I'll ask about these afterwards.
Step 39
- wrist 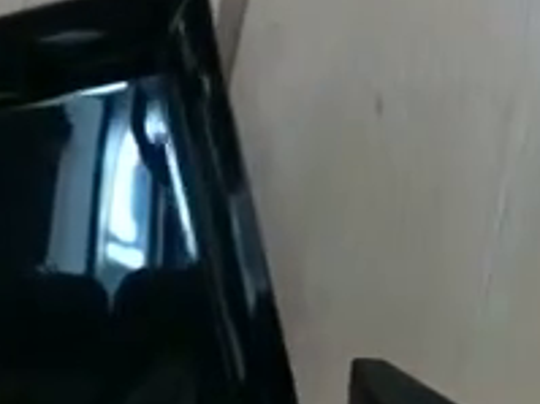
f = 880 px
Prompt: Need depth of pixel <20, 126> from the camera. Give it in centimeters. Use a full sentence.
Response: Pixel <20, 126> has a depth from the camera of 12 cm.

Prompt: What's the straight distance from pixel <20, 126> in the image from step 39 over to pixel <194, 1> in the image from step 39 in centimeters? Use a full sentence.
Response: The 3D distance between pixel <20, 126> in the image from step 39 and pixel <194, 1> in the image from step 39 comes to 3 cm.

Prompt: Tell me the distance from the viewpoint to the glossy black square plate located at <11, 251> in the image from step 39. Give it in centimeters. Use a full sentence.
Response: Seen from the camera, the glossy black square plate located at <11, 251> in the image from step 39 lies at a depth of 12 cm.

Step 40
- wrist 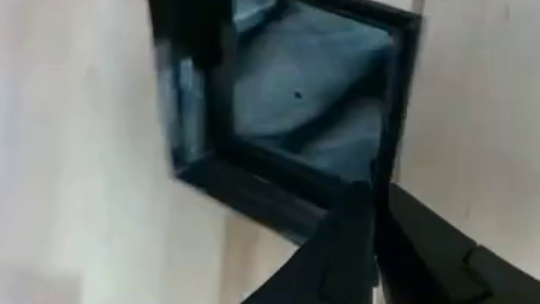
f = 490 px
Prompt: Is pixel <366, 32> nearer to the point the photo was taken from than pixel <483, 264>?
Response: No

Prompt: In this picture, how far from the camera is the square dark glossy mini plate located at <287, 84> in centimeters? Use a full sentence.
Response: Along the camera's viewing axis, the square dark glossy mini plate located at <287, 84> is 12 cm out.

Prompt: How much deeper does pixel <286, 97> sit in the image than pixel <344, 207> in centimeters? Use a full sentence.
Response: With pixel <344, 207> set to zero depth, pixel <286, 97> sits at 3 cm.

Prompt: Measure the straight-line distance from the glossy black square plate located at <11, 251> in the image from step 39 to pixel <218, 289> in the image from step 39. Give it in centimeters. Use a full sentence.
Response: The Euclidean distance from the glossy black square plate located at <11, 251> in the image from step 39 to pixel <218, 289> in the image from step 39 measures 3 cm.

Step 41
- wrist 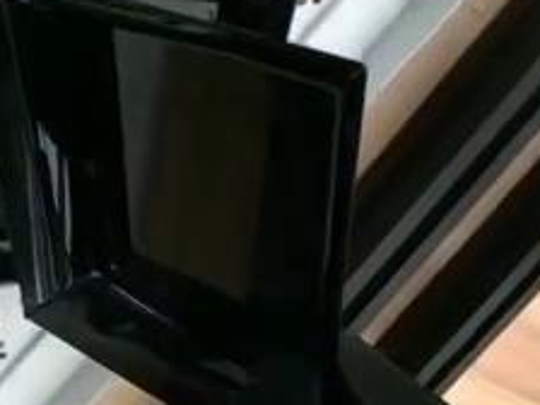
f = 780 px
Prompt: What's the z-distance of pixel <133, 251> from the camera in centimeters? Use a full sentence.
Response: Pixel <133, 251> is at a depth of 13 cm.

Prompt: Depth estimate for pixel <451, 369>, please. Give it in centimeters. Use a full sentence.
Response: The distance between the lens and pixel <451, 369> is 25 cm.

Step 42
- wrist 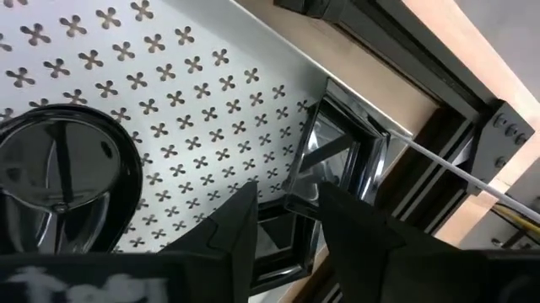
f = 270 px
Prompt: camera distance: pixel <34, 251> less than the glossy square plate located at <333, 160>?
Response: Yes

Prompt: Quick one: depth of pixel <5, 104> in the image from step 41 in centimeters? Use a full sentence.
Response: Looking through the camera, pixel <5, 104> in the image from step 41 is about 13 cm away.

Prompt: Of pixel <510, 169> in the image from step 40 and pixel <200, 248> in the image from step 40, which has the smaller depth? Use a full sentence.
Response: Of pixel <510, 169> in the image from step 40 and pixel <200, 248> in the image from step 40, the camera is closer to pixel <510, 169> in the image from step 40.

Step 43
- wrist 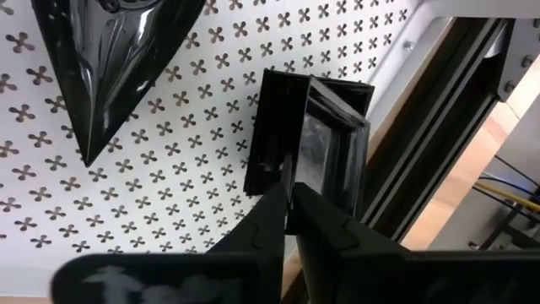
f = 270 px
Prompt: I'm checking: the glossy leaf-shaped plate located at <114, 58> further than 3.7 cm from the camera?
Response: Yes

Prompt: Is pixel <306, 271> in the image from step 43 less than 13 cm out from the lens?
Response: Yes

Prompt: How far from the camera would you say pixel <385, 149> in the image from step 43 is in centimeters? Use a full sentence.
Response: The depth of pixel <385, 149> in the image from step 43 is 20 cm.

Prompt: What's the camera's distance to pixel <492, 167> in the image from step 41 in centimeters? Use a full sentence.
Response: From the lens, pixel <492, 167> in the image from step 41 is about 20 cm away.

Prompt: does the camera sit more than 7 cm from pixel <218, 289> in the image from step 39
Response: Yes

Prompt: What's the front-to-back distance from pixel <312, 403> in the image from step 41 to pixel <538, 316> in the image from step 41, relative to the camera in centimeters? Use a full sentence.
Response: With pixel <312, 403> in the image from step 41 set to zero depth, pixel <538, 316> in the image from step 41 sits at 21 cm.

